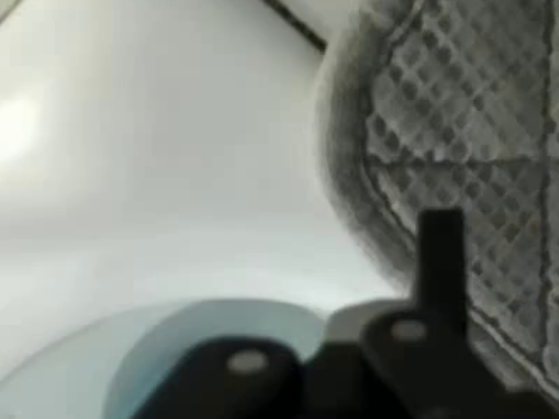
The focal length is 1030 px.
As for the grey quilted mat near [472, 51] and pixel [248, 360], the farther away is the grey quilted mat near [472, 51].
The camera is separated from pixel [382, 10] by 178 millimetres.
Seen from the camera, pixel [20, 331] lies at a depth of 194 millimetres.
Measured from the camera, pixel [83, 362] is 196 millimetres away.
